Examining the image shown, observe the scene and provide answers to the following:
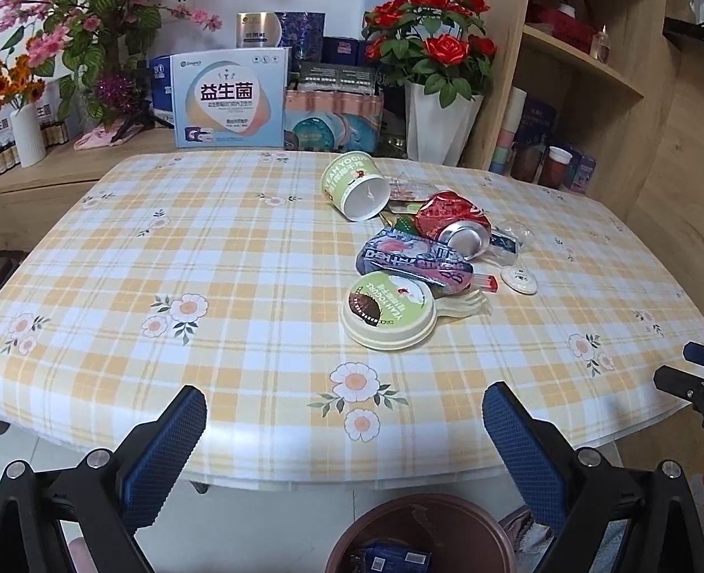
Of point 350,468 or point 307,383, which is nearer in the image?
point 350,468

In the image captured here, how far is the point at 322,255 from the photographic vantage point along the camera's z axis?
15.45 inches

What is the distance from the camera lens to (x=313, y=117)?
0.63 meters

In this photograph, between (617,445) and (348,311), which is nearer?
(348,311)

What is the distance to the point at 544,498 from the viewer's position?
2.49 inches

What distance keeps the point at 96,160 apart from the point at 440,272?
34.50 inches

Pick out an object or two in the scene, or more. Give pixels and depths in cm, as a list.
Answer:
- white faceted vase (437, 126): 65.9 cm
- pale blue printed cardboard box (230, 101): 65.2 cm

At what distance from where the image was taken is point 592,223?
614 millimetres

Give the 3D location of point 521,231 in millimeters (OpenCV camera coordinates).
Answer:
(278, -89, 508)

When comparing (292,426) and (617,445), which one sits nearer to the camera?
(292,426)

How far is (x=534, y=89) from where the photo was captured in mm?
845

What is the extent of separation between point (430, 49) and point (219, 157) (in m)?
0.45

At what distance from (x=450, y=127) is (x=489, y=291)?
1.450ft

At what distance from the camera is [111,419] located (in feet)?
0.69

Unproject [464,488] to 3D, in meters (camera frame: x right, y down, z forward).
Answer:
(0.258, 0.455, 0.652)

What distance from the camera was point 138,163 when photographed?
1.847 ft

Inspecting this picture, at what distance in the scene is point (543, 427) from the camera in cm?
7.9

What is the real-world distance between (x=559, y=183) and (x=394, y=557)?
94.3cm
